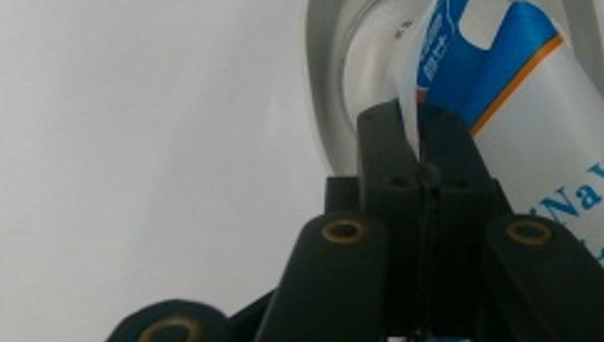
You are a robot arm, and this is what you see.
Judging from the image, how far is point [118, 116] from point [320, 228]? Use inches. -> 7.7
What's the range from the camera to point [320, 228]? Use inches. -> 3.2
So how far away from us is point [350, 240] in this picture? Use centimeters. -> 7.8
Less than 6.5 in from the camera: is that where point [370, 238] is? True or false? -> True.
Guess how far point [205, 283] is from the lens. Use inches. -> 9.8
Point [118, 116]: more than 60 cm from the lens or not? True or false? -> False.
